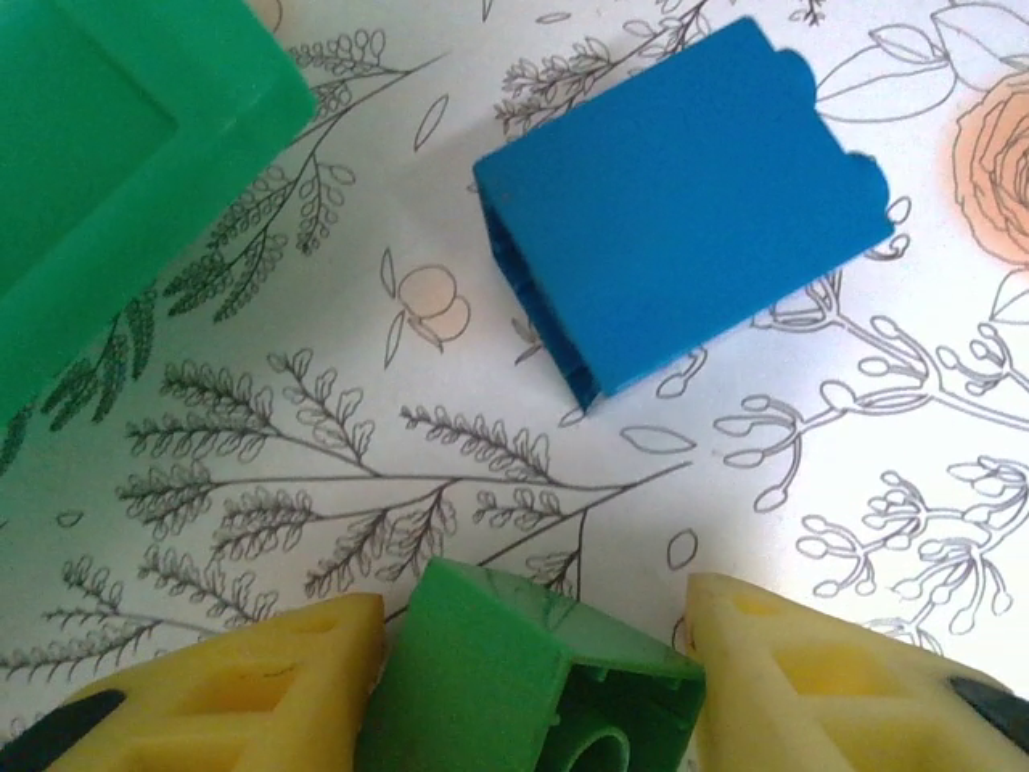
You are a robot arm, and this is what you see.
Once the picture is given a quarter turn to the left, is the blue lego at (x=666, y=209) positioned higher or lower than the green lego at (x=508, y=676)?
Higher.

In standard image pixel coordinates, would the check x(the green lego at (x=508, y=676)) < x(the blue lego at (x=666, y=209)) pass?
Yes.

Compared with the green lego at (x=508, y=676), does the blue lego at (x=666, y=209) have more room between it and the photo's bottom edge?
Yes.

